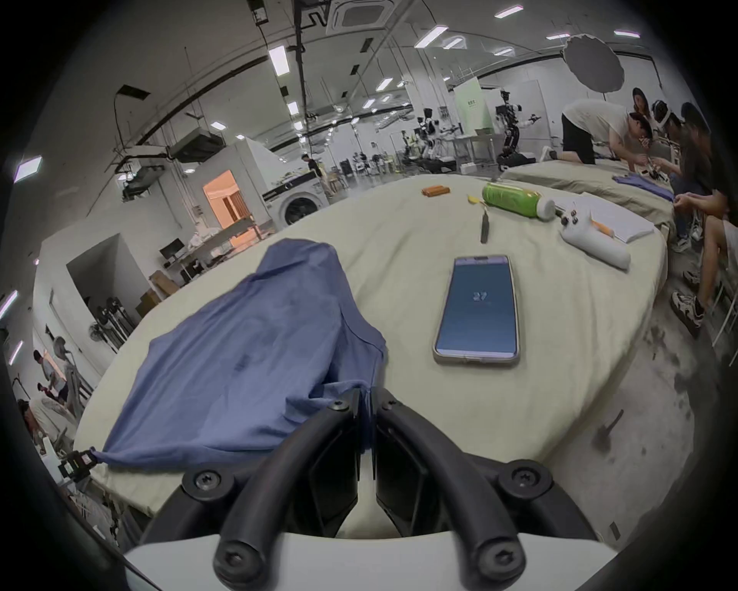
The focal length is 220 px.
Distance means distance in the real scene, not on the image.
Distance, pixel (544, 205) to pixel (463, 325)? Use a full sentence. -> The segment joining pixel (544, 205) and pixel (463, 325) has a length of 30.6 cm.
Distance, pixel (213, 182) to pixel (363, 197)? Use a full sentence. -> The segment joining pixel (213, 182) and pixel (363, 197) has a length of 731.9 cm.
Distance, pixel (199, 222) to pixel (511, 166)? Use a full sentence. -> The segment joining pixel (199, 222) and pixel (511, 166) has a length of 810.6 cm.
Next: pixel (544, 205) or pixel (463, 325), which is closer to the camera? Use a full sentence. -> Between pixel (463, 325) and pixel (544, 205), the nearer to the camera turns out to be pixel (463, 325).
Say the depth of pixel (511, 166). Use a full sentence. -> Relative to the camera, pixel (511, 166) sits at a depth of 283.4 cm.
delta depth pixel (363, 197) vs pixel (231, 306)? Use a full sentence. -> The difference in camera distance, pixel (363, 197) minus pixel (231, 306), is 53.4 cm.
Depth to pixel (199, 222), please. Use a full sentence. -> Pixel (199, 222) lies at roughly 521.9 cm from the camera.
